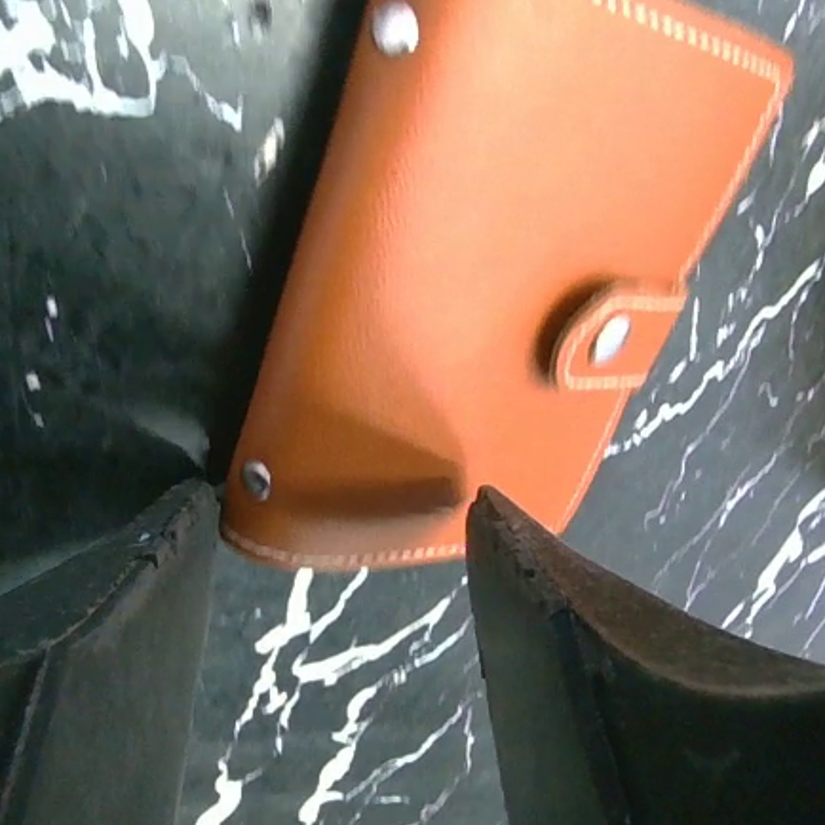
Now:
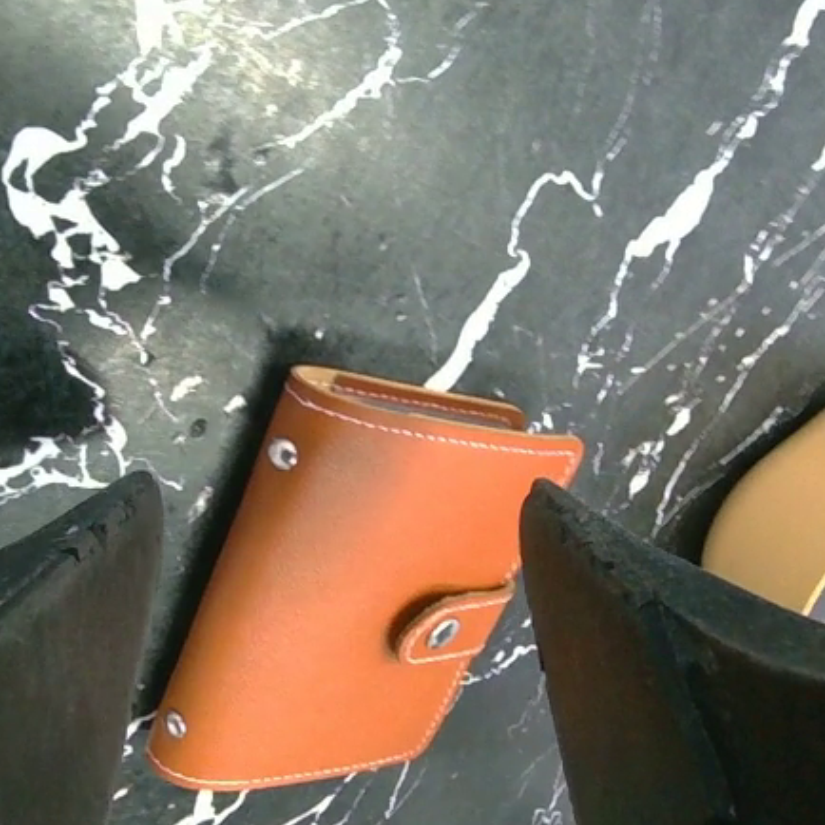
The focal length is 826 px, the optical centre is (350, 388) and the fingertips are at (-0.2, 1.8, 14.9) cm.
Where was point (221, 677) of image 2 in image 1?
[314, 401]
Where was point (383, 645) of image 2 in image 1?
[531, 356]
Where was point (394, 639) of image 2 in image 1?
[548, 347]
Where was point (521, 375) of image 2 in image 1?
out of view
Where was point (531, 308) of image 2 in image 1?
out of view
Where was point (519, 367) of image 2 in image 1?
out of view
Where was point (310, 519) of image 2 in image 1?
[439, 141]
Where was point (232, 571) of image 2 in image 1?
[324, 237]
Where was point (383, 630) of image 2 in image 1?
[531, 334]
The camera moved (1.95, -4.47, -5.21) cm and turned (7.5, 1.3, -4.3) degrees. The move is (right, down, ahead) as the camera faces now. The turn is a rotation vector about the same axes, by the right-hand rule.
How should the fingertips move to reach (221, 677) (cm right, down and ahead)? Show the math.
Same point in image 1: (314, 401)
Lens distortion: small
Corrected for the turn = (314, 401) rotated by (-7.5, -1.3, 4.3) degrees = (290, 506)
Parallax in y = 506 − 677 = -171 px
Pixels from centre = 506 − 388 = 118 px
Depth = (focal length × move down − pixels from centre × move ahead) / parallax = (826 × (-4.47) − 118 × (-5.21)) / (-171) = (-3692.22 − (-614.78)) / (-171) = -3077.44 / (-171) = 18.0 cm
Right of the camera = (x − centre x) × depth / focal length = (221 − 350) × 18.0 / 826 = -2.8 cm
Down from the camera = (y − centre y) × depth / focal length = (677 − 388) × 18.0 / 826 = 6.3 cm
Offset = (right, down, depth) − fingertips = (-2.8, 6.3, 18.0) − (-0.2, 1.8, 14.9) = (-2.6, 4.5, 3.1) cm
Between the fingers? no
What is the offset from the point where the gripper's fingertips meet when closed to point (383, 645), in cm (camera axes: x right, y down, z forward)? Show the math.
Same point in image 1: (531, 356)
Lens distortion: small
Corrected for the turn = (531, 356) rotated by (-7.5, -1.3, 4.3) degrees = (510, 477)
Parallax in y = 477 − 645 = -168 px
Pixels from centre = 477 − 388 = 89 px
Depth = (focal length × move down − pixels from centre × move ahead) / parallax = (826 × (-4.47) − 89 × (-5.21)) / (-168) = (-3692.22 − (-463.69)) / (-168) = -3228.53 / (-168) = 19.2 cm
Right of the camera = (x − centre x) × depth / focal length = (383 − 350) × 19.2 / 826 = 0.8 cm
Down from the camera = (y − centre y) × depth / focal length = (645 − 388) × 19.2 / 826 = 6.0 cm
Offset = (right, down, depth) − fingertips = (0.8, 6.0, 19.2) − (-0.2, 1.8, 14.9) = (1.0, 4.2, 4.3) cm
Between the fingers? no
